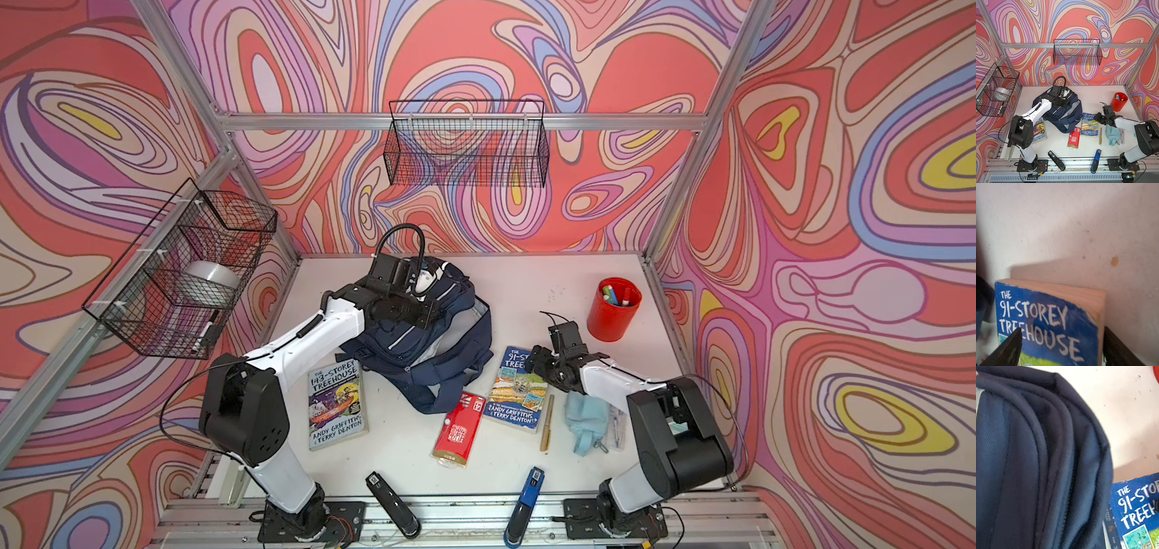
[request] the surface at (1128, 432) further from lens than the surface at (1144, 490)
(yes/no)
[reply] yes
[request] The surface at (1158, 544): more than 50cm from the lens or not? (yes/no)
[reply] no
[request] Quick one: depth of the surface at (1139, 481)?
[reply] about 29.9cm
